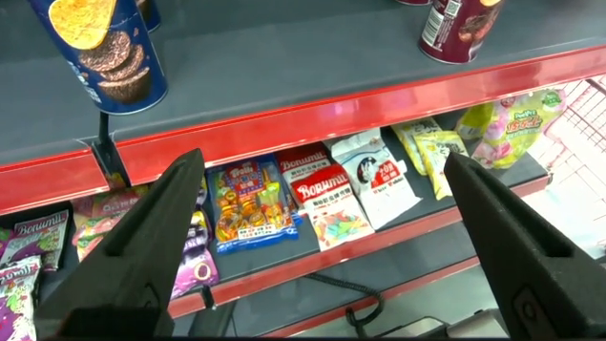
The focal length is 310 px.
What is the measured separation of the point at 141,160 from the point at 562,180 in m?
1.489

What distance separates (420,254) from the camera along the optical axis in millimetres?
1060

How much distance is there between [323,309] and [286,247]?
0.431 meters

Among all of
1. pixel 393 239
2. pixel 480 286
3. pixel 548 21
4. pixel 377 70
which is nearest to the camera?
pixel 377 70

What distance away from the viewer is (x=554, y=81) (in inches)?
15.23

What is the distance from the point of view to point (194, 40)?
1.157 feet

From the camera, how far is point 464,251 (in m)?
1.080

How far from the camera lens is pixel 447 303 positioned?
105.0 cm

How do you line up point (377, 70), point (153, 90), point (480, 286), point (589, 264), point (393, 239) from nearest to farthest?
point (589, 264) < point (153, 90) < point (377, 70) < point (393, 239) < point (480, 286)

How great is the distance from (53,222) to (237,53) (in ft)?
1.896

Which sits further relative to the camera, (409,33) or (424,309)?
(424,309)

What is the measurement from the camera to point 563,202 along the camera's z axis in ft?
4.076

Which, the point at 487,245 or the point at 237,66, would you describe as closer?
the point at 487,245

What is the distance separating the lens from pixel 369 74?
0.326 m

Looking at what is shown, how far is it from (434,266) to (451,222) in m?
0.374

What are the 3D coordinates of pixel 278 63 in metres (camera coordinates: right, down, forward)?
(-0.026, -0.112, 0.332)

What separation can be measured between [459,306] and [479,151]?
0.588 metres

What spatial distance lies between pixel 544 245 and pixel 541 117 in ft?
2.623

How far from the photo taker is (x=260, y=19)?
38.8 cm

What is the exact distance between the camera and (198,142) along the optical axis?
0.278 meters

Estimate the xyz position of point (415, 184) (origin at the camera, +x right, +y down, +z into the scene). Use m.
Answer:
(0.267, 0.034, 0.744)

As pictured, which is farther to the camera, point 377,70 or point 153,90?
point 377,70

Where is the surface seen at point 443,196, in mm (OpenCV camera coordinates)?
(324, 60, 723)
